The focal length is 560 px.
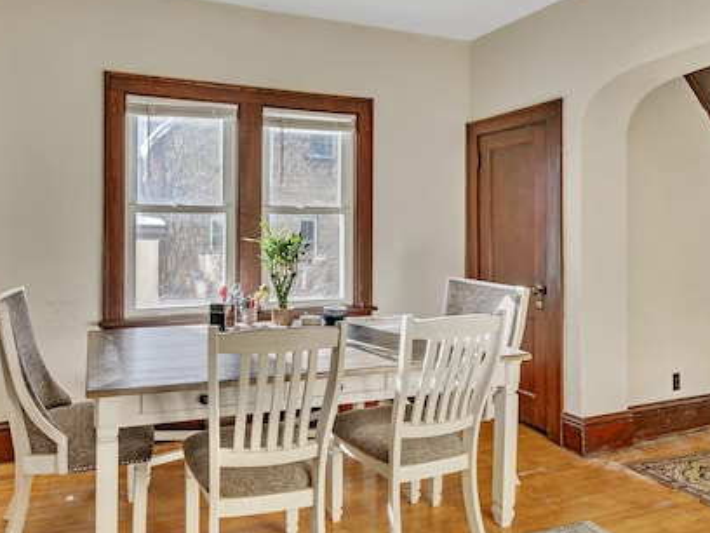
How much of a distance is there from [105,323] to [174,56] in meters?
1.63

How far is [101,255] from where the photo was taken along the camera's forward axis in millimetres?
3058

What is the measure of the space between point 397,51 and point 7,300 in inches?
119

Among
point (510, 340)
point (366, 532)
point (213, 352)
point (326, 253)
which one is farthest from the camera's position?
point (326, 253)

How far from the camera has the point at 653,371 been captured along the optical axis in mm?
3904

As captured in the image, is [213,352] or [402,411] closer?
[213,352]

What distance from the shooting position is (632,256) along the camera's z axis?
12.4 ft

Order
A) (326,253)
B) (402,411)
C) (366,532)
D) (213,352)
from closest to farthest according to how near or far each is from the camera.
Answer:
1. (213,352)
2. (402,411)
3. (366,532)
4. (326,253)

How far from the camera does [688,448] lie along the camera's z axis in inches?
145

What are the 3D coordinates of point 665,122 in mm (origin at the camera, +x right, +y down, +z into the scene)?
(1973, -936, 3856)

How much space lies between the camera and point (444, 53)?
163 inches

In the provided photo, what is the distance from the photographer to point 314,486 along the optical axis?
1956 mm

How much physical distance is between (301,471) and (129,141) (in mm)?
2192

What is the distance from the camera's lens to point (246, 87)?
3.42 metres

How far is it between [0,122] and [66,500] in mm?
1975

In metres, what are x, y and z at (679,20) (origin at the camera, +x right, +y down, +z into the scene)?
(1.58, -1.22, 2.93)

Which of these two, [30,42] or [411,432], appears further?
[30,42]

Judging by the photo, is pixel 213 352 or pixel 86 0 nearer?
pixel 213 352

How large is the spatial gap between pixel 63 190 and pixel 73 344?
87 centimetres

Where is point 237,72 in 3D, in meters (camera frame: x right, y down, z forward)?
(-0.74, -1.22, 3.39)

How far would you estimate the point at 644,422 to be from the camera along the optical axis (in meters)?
3.80

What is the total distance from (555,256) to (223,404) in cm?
240

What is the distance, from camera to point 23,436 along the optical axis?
1922mm
